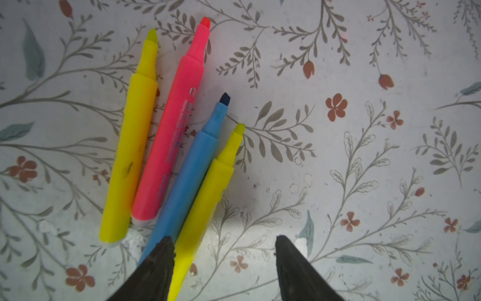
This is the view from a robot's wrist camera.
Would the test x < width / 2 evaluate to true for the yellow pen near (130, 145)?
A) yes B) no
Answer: A
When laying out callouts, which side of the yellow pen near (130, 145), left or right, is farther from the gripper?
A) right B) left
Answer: B
